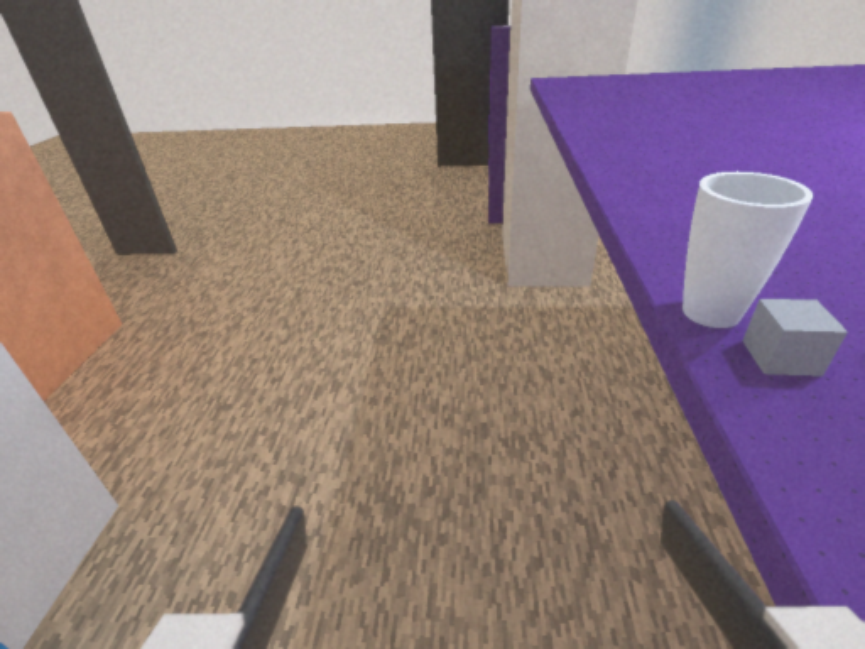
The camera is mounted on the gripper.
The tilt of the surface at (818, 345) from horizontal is 90°.
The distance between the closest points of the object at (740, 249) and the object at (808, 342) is 0.010 meters.
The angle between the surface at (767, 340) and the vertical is 0°.
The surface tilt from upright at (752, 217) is 2°.
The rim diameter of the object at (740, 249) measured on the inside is 0.055 meters.
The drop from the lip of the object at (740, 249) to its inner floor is 0.091 meters.
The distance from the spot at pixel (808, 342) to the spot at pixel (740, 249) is 0.068 meters.
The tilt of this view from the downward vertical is 54°.
